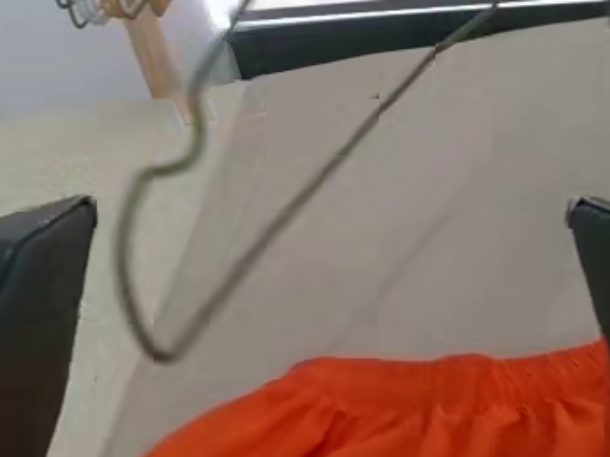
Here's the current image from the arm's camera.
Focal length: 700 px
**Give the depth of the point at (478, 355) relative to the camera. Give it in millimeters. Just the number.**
383

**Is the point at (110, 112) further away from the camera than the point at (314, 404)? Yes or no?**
Yes

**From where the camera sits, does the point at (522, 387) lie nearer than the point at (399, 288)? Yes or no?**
Yes

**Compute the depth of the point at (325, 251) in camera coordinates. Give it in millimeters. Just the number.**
502

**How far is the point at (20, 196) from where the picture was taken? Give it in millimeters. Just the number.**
696

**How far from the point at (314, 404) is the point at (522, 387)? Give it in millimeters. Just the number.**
106

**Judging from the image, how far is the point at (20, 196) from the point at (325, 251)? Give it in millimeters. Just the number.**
364

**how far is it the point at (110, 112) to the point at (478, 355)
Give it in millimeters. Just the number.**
570

